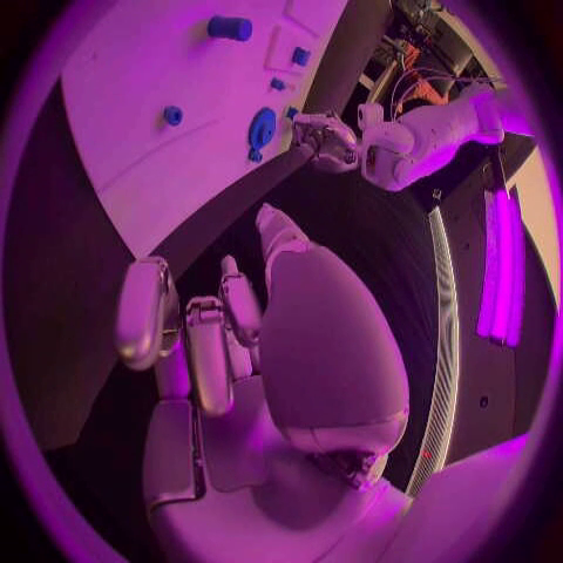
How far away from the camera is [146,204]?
132 millimetres

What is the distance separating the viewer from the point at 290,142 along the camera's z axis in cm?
34.9

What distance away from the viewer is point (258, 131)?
0.687 feet

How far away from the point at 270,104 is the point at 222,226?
0.23m

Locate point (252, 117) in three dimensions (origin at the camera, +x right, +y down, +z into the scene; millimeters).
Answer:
(-38, -201, 192)

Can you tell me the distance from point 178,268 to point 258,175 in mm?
243

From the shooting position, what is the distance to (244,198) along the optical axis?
0.36 meters

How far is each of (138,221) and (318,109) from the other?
1.575 feet

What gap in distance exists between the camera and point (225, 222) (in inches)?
13.72

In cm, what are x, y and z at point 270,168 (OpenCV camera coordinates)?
(-1.9, -23.2, 36.7)

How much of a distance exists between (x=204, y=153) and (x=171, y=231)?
103mm

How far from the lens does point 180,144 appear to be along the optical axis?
0.414 feet

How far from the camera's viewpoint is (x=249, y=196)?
14.64 inches

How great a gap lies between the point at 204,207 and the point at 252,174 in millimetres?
132

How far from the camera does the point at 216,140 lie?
16.7 cm

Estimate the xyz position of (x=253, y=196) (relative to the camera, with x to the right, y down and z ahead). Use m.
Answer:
(-0.062, -0.179, 0.392)

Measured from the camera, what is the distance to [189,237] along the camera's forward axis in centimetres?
25.6

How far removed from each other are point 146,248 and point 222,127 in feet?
0.54
